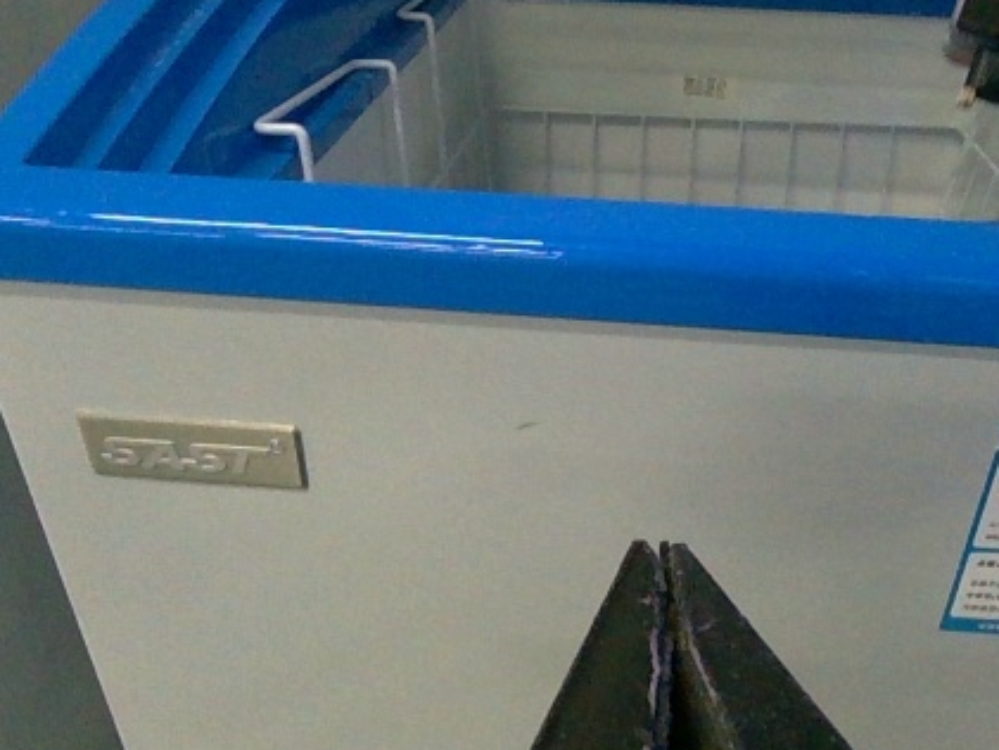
Prompt: If you measured the small metal nameplate at 129,447 with a tape, what would you get along its longest side? Round it.
Response: 3in.

Prompt: depth of the small metal nameplate at 129,447
Round it.
Response: 11in.

